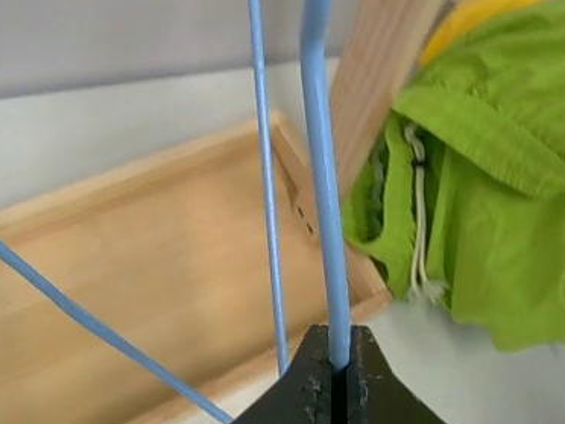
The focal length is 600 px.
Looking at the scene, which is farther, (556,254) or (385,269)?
(385,269)

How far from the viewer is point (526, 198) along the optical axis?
1.644 ft

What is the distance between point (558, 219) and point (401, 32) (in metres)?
0.242

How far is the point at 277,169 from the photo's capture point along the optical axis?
2.171ft

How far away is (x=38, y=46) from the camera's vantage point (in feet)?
2.018

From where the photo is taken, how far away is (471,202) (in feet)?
1.750

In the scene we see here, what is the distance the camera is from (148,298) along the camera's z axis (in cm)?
58.8

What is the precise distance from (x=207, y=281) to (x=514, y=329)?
29.9 centimetres

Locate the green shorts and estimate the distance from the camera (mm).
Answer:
(541,142), 464 mm

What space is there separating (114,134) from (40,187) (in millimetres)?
95

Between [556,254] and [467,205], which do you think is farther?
[467,205]

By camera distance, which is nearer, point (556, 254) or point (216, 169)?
point (556, 254)

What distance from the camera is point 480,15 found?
60.7cm

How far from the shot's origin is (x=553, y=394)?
596 millimetres

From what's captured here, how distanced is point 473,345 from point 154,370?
1.076 ft

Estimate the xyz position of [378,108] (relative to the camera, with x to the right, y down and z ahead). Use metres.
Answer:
(0.066, -0.070, 0.403)

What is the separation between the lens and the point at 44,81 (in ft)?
2.167

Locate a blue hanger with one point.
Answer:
(321, 172)

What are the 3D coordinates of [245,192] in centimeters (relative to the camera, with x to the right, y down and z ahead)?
(-3.9, -2.1, 64.8)
